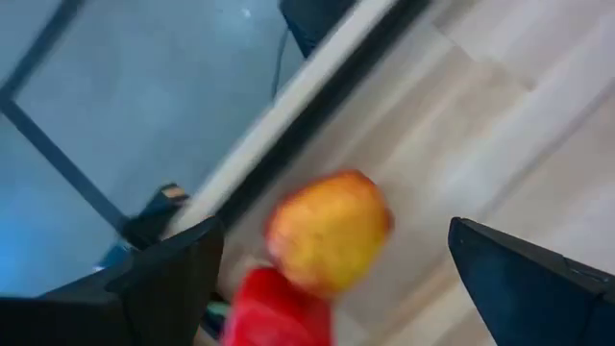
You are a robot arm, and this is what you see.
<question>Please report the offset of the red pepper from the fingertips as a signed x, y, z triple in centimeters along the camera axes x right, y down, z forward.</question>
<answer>-2.9, 7.0, 8.7</answer>
